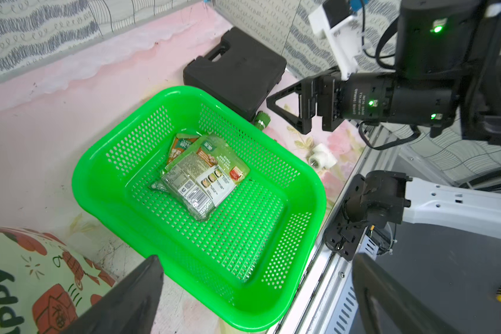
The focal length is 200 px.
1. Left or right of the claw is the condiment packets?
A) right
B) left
B) left
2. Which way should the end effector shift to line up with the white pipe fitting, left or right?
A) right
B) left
A) right
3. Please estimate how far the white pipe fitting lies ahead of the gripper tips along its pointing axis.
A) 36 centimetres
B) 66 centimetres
A) 36 centimetres
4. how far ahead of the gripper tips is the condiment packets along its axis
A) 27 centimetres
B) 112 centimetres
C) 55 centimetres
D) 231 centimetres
A) 27 centimetres
